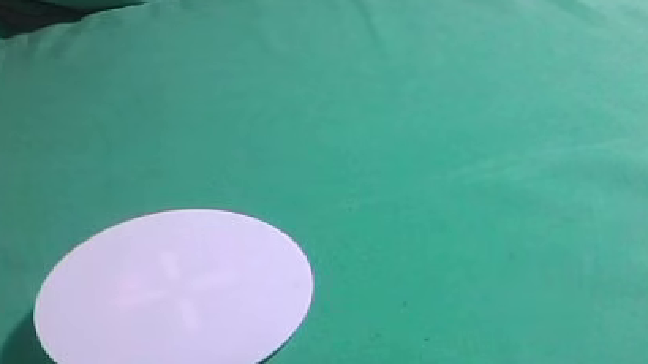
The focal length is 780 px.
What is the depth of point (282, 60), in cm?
53.7
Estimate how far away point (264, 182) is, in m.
0.421
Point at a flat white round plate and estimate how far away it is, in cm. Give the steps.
Pixel: (174, 298)
Edge pixels: (37, 331), (311, 269)
Apparent span = √((311 - 37)² + (331 - 269)²) = 281 px
Real span ≈ 11.8 cm
Depth = focal length × real span / apparent span = 780 × 11.8 / 281 = 32.8 cm
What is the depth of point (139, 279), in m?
0.352
